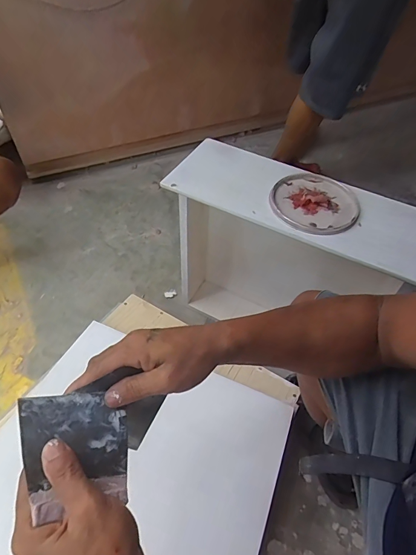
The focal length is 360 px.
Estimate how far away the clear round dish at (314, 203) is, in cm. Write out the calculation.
Opposite edges: (271, 190), (358, 219)
Physical span ≈ 16.1 cm
Apparent span = √((358 − 271)² + (219 − 190)²) = 92 px
Distance = focal length × physical span ÷ apparent span = 360 × 16.1 ÷ 92 = 63.0 cm
